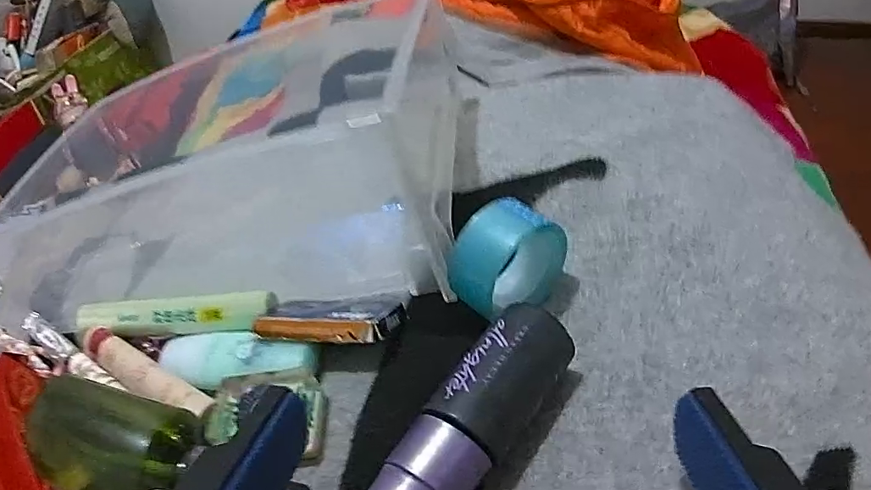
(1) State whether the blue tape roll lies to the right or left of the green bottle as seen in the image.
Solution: right
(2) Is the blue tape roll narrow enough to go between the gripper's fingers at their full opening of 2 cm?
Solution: no
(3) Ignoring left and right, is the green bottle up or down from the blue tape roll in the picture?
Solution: down
